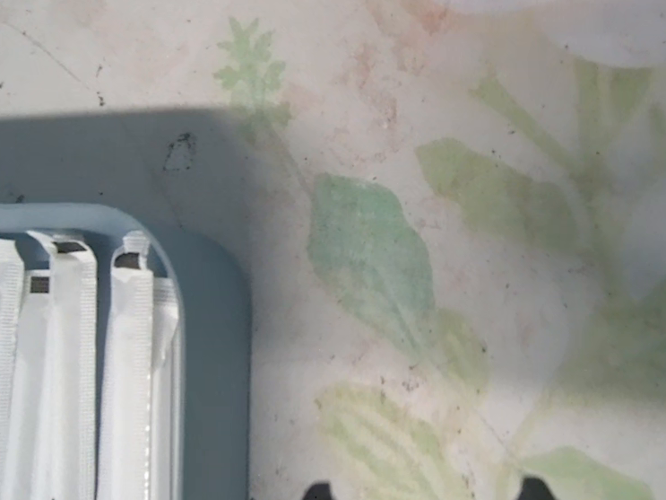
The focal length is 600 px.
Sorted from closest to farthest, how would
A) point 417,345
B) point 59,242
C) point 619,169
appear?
point 619,169, point 417,345, point 59,242

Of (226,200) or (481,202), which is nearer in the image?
(481,202)

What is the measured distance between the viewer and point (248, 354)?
0.605ft

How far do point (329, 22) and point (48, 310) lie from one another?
11.7cm

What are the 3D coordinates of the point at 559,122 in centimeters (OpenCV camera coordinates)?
(6.1, -3.2, 15.3)

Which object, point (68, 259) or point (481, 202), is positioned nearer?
point (481, 202)

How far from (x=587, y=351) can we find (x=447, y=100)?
7.2 centimetres

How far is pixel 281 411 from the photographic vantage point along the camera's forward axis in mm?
184

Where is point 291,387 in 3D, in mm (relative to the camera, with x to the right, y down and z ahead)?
(-10, 35, 182)

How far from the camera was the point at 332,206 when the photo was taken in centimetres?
17.6

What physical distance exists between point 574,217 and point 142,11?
0.146 m

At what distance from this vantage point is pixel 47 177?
8.28 inches

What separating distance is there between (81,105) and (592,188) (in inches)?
6.35

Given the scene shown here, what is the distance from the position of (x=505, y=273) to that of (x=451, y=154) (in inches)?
1.30

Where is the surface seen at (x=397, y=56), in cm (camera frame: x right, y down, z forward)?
(1.9, -5.2, 16.7)

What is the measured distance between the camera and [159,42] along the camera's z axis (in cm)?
19.4

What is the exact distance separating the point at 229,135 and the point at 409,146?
5.6 centimetres

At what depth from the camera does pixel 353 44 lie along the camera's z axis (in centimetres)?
17.1

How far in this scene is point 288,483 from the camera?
0.604 feet

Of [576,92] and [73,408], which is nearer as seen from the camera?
[576,92]

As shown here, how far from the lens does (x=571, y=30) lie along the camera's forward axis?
15.0 cm

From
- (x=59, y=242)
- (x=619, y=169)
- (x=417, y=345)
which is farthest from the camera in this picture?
(x=59, y=242)

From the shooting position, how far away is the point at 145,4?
0.640 feet
